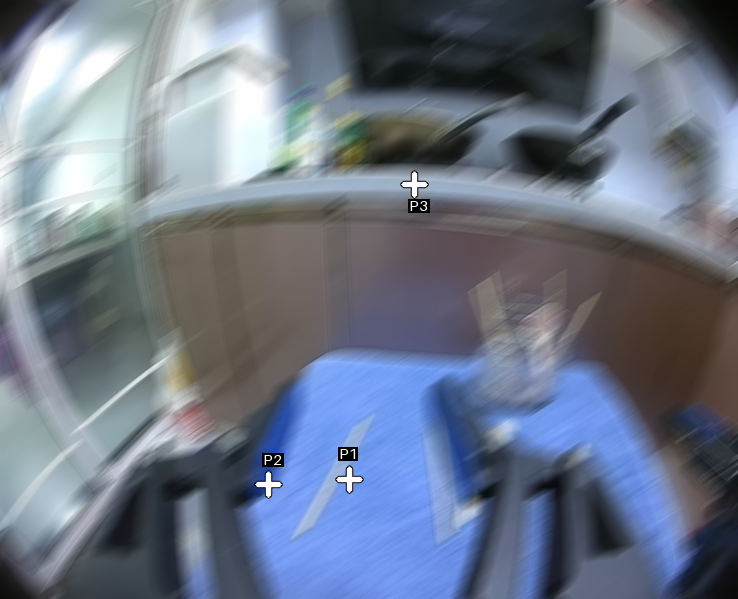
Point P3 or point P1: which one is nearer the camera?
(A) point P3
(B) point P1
(B) point P1
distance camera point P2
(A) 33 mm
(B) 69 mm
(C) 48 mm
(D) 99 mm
(B) 69 mm
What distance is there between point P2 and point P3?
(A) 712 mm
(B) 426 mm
(B) 426 mm
